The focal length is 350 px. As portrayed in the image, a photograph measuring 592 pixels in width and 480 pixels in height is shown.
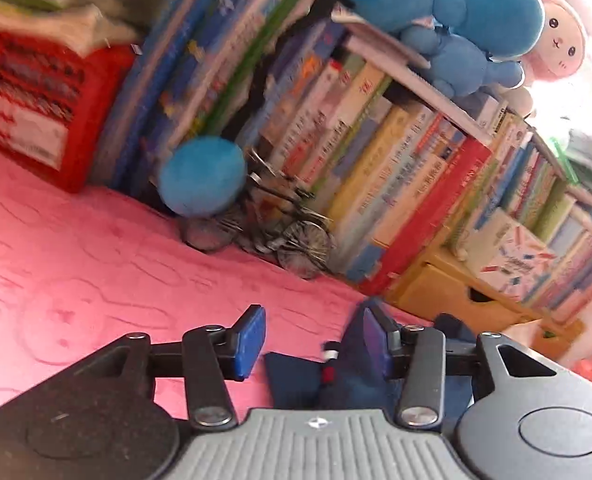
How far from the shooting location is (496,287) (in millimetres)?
440

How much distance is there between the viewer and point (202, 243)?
1.018 ft

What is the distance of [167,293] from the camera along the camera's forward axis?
0.828ft

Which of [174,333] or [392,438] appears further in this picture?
[174,333]

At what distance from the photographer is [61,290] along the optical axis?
19.4 cm

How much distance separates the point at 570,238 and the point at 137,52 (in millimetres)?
636

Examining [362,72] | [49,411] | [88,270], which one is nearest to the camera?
[49,411]

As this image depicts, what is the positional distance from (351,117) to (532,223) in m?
0.363

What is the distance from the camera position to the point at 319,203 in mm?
389

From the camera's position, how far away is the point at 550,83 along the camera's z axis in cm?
39.8

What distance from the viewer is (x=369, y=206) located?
0.398 m

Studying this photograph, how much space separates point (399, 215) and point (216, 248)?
21.5cm

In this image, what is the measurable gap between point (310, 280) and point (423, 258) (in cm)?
14.1

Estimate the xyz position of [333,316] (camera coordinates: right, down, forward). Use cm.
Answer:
(3.7, 7.8, 34.7)

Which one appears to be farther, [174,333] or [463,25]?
[463,25]

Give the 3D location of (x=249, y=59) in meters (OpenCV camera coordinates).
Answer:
(-0.041, -0.153, 0.269)

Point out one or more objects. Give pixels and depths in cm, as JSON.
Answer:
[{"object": "wooden drawer box", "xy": [459, 296], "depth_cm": 42.7}, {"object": "model bicycle", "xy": [281, 235], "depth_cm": 36.1}, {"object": "red crate", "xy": [37, 113], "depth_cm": 23.4}, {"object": "blue ball", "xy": [203, 174], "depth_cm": 27.5}]

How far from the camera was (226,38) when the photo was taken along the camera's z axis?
9.79 inches
